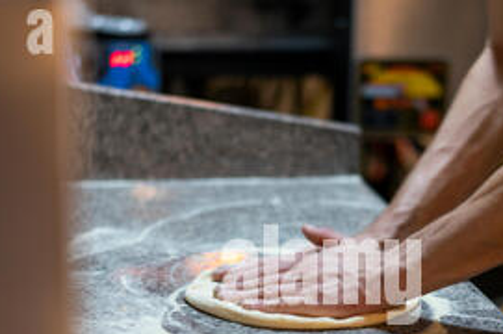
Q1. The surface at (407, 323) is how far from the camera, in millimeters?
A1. Its depth is about 1327mm.

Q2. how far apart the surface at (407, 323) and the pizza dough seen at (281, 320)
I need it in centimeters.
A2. Estimated: 13.1cm.

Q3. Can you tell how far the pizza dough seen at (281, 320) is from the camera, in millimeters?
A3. I'd estimate 1321mm.

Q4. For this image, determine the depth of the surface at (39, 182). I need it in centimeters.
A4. 91.8cm or so.

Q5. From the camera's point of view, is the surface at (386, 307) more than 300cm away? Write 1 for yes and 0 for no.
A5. 0

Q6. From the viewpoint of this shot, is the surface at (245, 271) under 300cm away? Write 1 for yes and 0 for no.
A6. 1

